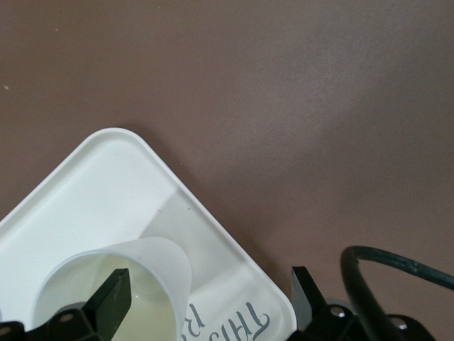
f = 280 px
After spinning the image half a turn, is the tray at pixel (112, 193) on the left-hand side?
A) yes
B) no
B
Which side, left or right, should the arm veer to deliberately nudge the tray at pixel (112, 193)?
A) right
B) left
B
